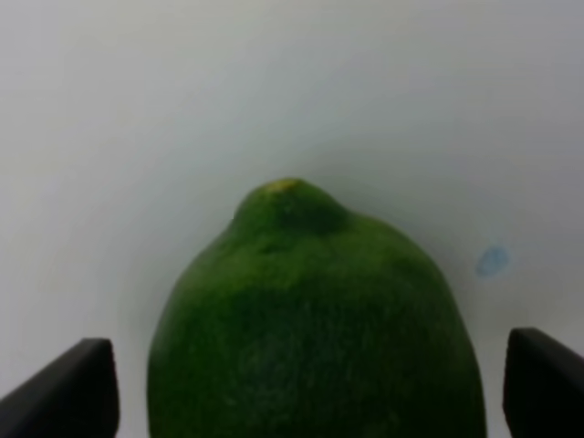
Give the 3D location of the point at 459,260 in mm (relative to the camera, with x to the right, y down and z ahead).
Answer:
(41, 9, 133)

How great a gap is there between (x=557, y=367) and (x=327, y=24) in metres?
0.078

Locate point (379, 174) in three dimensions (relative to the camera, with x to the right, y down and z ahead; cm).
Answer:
(2.0, -1.1, 12.5)

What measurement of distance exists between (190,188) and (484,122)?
0.220ft

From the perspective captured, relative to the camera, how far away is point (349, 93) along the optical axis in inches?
4.65

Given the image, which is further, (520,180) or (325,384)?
(520,180)

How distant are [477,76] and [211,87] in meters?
0.056

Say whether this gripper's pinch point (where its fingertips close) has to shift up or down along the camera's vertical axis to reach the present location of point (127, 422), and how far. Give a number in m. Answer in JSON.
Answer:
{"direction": "down", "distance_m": 0.026}

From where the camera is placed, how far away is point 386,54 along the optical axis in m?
0.115

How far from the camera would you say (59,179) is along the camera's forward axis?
0.128 m

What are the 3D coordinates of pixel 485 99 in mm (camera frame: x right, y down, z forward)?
(41, -26, 118)

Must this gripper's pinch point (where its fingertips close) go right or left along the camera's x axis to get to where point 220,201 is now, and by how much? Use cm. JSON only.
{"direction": "left", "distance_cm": 2.1}

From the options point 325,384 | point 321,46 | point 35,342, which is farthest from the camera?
point 35,342

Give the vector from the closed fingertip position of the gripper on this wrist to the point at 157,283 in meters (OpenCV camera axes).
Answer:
(-0.038, -0.015, 0.018)

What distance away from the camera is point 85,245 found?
0.134 m

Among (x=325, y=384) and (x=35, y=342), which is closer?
(x=325, y=384)

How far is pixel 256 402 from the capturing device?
0.078m

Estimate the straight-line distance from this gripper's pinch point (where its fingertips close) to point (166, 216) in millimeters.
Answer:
48

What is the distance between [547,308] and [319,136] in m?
0.072

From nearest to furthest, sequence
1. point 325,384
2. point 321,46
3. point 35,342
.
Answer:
point 325,384 < point 321,46 < point 35,342

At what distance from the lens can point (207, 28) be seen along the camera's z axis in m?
0.114

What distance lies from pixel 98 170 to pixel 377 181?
64mm

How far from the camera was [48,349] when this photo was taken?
0.147 meters

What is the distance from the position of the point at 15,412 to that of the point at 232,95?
0.072 metres

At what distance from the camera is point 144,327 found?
144 millimetres

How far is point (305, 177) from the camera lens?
126 mm
